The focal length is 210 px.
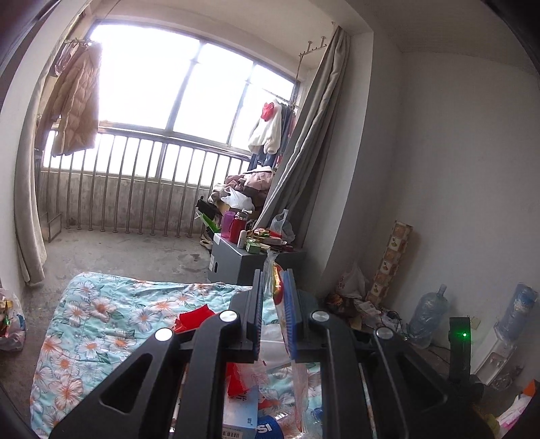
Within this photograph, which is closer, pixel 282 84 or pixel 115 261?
pixel 115 261

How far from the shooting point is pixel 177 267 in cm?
158.6

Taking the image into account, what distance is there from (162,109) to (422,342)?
10.875 ft

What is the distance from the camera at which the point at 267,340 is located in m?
0.391

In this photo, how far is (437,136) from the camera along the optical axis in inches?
49.25

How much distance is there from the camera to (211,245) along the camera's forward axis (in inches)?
84.54

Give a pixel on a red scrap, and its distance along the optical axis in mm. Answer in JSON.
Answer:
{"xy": [192, 319], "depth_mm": 217}

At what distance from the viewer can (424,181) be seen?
1.392 m

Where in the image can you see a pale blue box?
[240,414]

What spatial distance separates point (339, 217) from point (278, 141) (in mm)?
1011

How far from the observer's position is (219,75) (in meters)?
2.022

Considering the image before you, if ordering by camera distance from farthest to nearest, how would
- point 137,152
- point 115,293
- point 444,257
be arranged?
1. point 137,152
2. point 444,257
3. point 115,293

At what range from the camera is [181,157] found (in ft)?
6.645

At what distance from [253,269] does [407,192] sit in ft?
4.787

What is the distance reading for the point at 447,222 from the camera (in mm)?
1227

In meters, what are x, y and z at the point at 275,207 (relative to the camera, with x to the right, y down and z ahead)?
(0.037, -0.146, 1.560)

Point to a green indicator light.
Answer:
[465, 335]

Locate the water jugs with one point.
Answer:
(427, 321)

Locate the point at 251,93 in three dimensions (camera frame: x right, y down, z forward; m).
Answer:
(-0.246, -1.770, 2.321)

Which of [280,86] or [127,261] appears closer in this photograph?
[127,261]

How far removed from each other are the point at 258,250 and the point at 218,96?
6.751ft

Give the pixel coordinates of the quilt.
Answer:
(98, 324)
